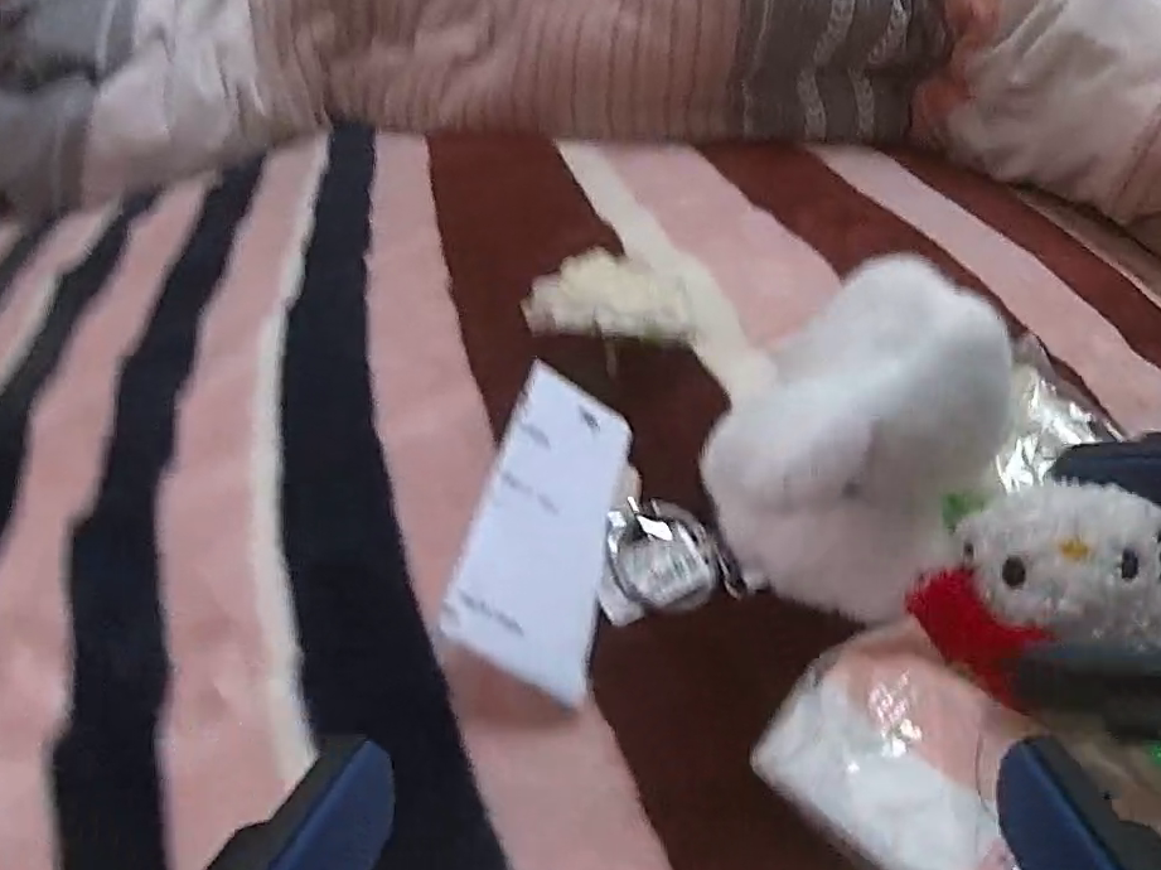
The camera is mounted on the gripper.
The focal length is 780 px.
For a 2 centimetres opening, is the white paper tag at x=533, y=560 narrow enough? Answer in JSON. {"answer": false}
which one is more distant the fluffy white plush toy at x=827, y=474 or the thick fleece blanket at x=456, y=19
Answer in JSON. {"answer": "thick fleece blanket"}
